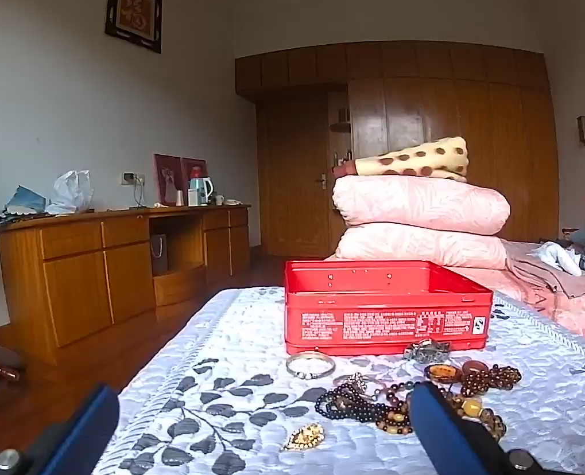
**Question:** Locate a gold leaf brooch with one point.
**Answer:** column 303, row 437

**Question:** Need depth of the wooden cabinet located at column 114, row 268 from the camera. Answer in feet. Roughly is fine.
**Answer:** 6

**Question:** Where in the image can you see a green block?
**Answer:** green block not found

